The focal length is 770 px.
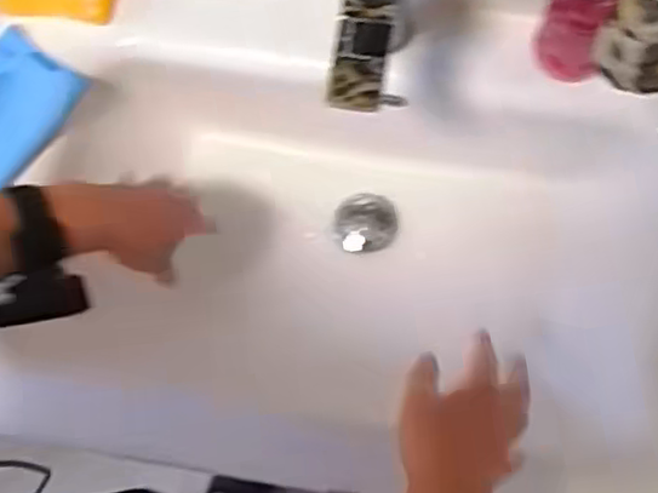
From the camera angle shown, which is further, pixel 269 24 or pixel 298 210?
pixel 298 210

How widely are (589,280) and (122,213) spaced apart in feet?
1.437

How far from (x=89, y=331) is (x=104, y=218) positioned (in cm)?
19.7

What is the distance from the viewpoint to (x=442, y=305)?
812 mm

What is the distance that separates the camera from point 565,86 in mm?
708

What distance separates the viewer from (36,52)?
76.3 centimetres

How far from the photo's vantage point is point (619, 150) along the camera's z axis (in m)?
0.728

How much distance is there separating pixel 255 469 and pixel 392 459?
11.2 cm

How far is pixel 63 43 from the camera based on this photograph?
31.10 inches

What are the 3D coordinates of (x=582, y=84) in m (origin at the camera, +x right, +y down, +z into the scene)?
(0.238, -0.152, 0.701)

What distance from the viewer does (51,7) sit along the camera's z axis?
0.775m

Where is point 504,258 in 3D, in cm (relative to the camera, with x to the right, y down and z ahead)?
(18.5, 1.2, 79.8)

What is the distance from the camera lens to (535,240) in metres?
0.784

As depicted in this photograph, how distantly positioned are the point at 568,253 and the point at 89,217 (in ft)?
1.485

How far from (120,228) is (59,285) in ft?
0.201

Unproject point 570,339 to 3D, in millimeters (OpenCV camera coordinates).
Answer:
(235, 90, 740)

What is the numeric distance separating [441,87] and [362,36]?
16.3 cm

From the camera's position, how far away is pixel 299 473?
0.649 m

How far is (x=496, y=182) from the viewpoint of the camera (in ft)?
2.648

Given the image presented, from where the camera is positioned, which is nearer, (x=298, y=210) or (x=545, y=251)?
(x=545, y=251)
